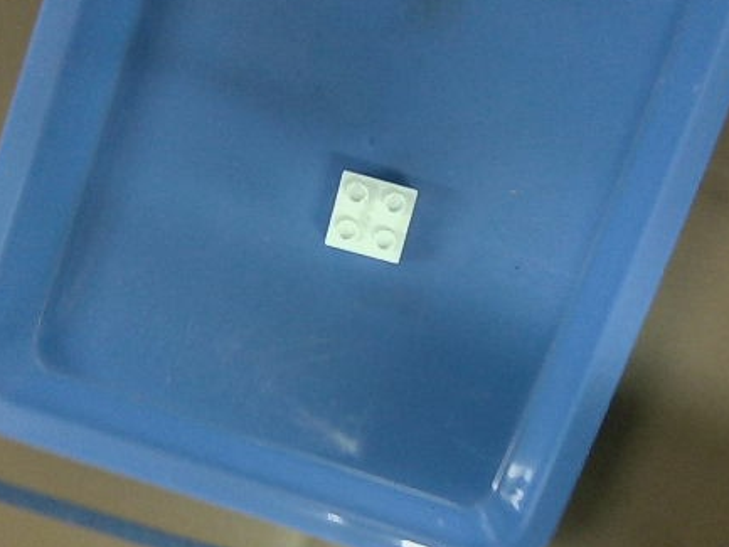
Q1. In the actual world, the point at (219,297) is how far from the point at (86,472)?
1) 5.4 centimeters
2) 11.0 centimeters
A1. 2

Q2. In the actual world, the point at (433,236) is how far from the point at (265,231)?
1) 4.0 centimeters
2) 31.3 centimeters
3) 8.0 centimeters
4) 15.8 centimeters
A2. 3

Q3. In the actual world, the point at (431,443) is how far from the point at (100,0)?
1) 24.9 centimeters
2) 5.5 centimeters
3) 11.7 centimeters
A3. 1

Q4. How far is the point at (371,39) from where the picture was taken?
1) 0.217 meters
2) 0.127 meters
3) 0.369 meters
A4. 3

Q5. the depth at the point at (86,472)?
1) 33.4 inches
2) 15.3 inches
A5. 2

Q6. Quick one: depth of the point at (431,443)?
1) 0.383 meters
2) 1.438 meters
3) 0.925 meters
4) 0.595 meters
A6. 1

